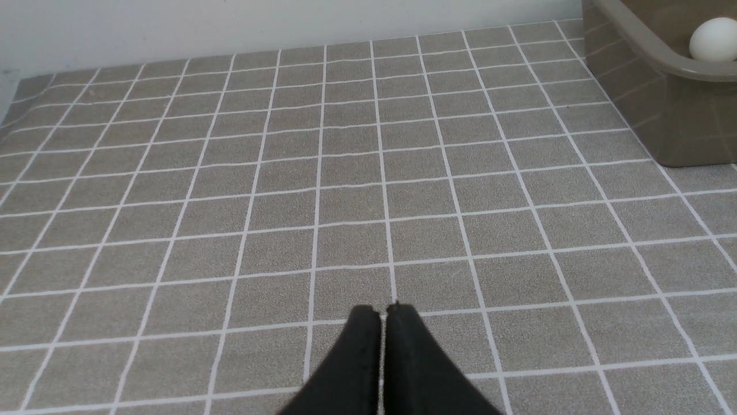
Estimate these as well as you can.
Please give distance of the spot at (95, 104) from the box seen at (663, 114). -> 46.8 centimetres
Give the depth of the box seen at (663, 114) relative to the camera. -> 33.0 centimetres
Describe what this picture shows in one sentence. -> A dark gripper points over a grey surface marked with a grid of pale lines, with part of a brown container holding a white rounded object at the top right.
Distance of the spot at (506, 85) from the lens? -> 46.2 centimetres
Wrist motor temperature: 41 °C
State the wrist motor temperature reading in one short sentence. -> The wrist motor temperature is 41 °C.
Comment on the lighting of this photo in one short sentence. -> The lighting is soft and fairly even, without harsh shadows across the surface.
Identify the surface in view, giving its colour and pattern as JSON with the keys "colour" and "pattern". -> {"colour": "grey", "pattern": "grid of pale lines"}
